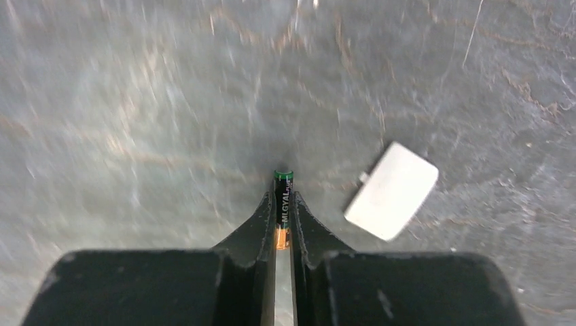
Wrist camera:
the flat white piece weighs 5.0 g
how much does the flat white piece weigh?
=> the flat white piece weighs 5.0 g.
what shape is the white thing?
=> it's a flat rectangle with rounded corners and a little tab sticking out of one side.
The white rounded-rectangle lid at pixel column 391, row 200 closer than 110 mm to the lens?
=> no
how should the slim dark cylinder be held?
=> gently, by its sides
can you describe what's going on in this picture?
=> a black gripper has its fingertips around a slim dark cylinder with a green end and an orange end. to the right of it, a flat white piece lies on a grey, stone-like surface with brownish veins.
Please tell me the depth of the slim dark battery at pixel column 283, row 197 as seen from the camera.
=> 136 mm
